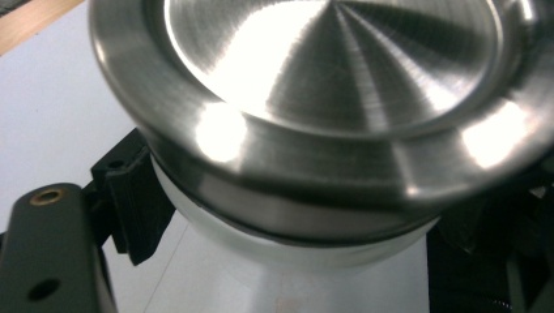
I want to know how far point 51,25 is from the camera. In inches, please. Just the number.
15.3
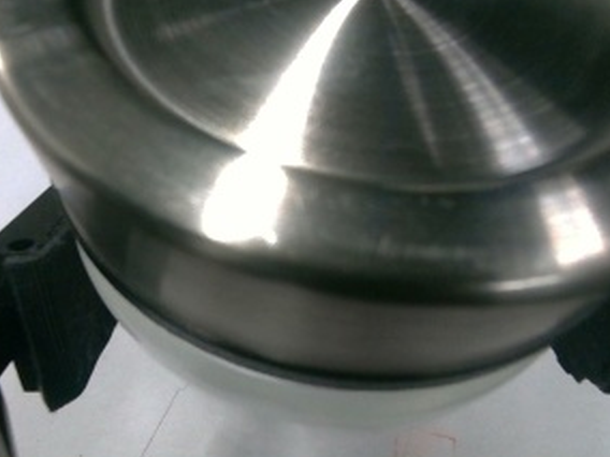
I want to know how far point 269,434 is from the camera. In inches, please. Just the number.
7.1
